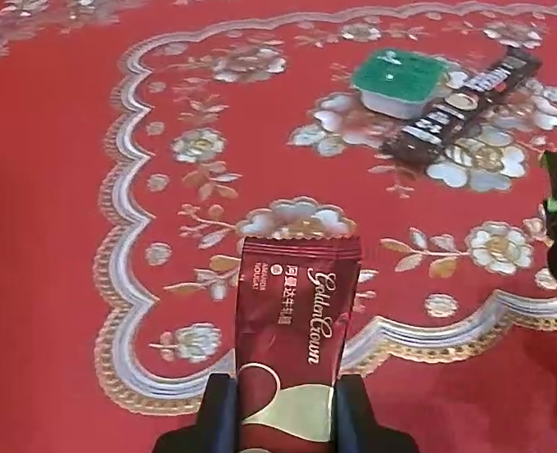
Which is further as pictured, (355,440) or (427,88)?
(427,88)

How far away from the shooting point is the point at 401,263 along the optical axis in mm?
199

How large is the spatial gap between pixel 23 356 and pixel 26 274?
0.04 m

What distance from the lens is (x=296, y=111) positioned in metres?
0.27

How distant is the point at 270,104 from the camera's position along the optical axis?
275mm

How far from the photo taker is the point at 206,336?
0.18 metres

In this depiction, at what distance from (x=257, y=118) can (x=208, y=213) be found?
71 mm

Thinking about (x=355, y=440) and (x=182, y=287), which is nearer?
(x=355, y=440)

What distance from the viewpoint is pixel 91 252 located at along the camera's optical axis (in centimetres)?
21.3

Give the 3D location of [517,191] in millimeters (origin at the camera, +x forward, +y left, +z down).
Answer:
(223, -115, -18)

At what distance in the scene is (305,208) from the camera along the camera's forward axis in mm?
221

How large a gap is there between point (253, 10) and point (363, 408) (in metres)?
0.34

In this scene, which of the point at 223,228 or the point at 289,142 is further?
the point at 289,142

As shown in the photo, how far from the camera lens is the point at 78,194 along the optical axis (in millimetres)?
239

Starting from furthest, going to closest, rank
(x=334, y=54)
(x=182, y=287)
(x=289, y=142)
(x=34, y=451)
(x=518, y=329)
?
(x=334, y=54) > (x=289, y=142) > (x=182, y=287) > (x=518, y=329) > (x=34, y=451)

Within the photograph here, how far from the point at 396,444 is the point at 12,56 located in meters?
0.41

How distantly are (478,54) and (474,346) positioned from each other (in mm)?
221

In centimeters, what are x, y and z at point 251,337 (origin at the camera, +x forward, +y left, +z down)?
(12.8, 0.7, 2.9)

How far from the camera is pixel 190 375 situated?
17.2cm

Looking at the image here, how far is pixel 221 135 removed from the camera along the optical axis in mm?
260

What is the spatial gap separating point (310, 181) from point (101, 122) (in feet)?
0.44

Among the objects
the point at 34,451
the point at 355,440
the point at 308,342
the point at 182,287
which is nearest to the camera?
the point at 355,440

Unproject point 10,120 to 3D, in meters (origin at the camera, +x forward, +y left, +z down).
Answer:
(0.294, 0.177, -0.072)
